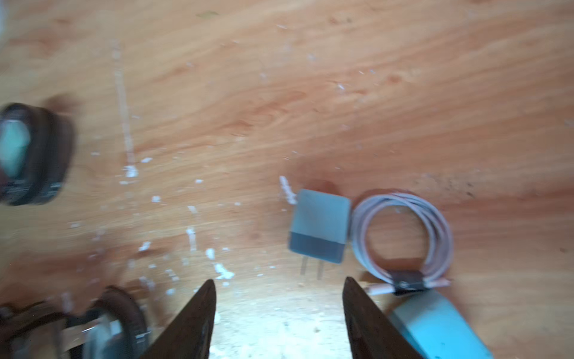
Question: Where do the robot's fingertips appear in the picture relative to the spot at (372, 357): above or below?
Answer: In the picture, the robot's fingertips are above the spot at (372, 357).

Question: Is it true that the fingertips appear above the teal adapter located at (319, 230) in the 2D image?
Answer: No.

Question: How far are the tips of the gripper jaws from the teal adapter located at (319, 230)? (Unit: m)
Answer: The gap is 0.06m.

